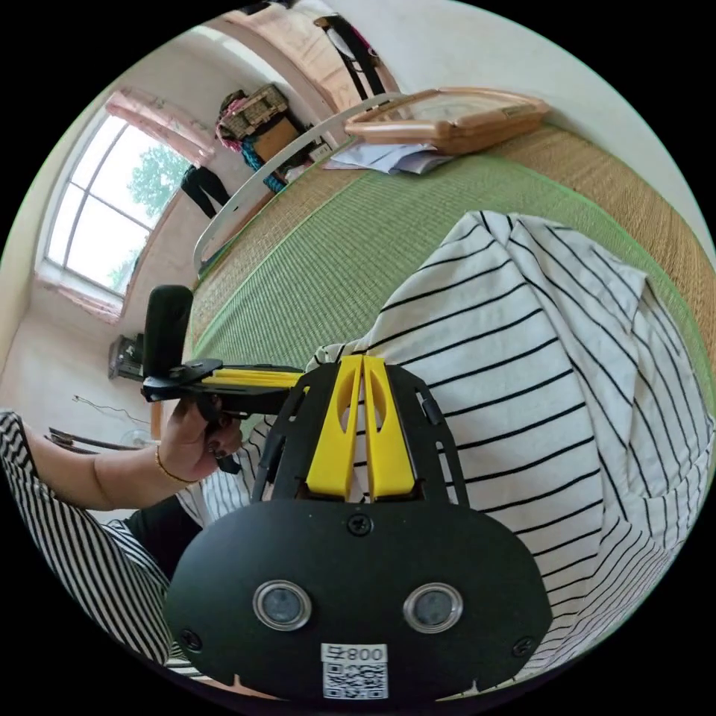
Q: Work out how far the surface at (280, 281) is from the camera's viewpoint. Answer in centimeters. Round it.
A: Roughly 36 centimeters from the viewpoint.
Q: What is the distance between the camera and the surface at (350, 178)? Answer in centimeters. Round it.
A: Approximately 38 centimeters.
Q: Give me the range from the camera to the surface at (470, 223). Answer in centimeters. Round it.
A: Somewhere near 20 centimeters.
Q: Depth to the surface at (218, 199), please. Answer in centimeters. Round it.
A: Roughly 167 centimeters from the viewpoint.
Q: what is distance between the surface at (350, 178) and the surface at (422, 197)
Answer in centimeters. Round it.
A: Close to 25 centimeters.
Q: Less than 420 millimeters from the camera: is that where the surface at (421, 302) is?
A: yes
